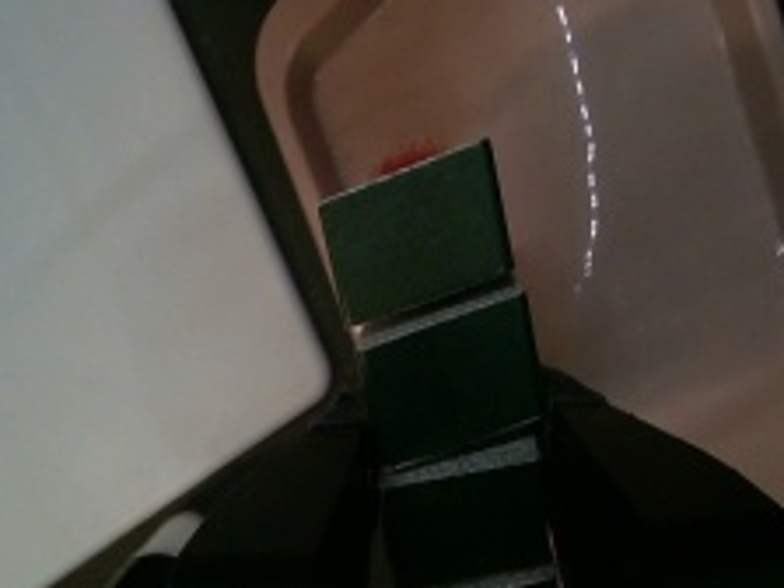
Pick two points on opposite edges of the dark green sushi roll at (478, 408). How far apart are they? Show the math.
True size ≈ 3.4 cm
Opposite edges: (373, 429), (542, 396)
Size in pixels = √((542 - 373)² + (429 - 396)²) = 172 px
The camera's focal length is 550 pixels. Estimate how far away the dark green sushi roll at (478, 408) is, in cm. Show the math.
Distance = focal length · true size / size in pixels = 550 · 3.4 / 172 = 10.9 cm
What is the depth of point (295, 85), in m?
0.195
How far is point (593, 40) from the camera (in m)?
0.182
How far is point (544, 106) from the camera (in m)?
0.188
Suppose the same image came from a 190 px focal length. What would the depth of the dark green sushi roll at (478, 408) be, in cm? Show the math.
Distance = focal length · true size / size in pixels = 190 · 3.4 / 172 = 3.8 cm
